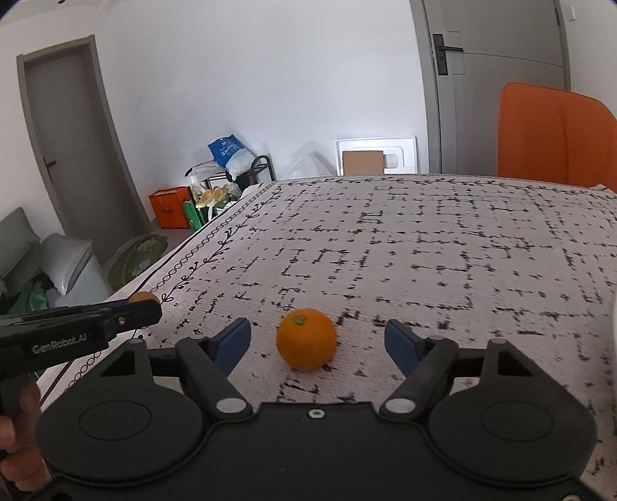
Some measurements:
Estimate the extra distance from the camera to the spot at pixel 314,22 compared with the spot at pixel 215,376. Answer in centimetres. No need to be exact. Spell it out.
One hundred fifteen centimetres
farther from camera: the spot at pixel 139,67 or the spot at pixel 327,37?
The spot at pixel 139,67
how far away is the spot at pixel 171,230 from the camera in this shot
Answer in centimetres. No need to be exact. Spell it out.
Two hundred thirty centimetres
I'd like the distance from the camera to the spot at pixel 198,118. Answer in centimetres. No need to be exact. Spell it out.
One hundred eighty-one centimetres
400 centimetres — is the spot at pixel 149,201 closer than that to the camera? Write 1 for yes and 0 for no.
1
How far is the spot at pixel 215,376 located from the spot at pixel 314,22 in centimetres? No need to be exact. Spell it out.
One hundred seventy-six centimetres
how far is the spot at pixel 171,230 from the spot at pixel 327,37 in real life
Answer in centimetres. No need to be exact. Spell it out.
One hundred ninety-six centimetres
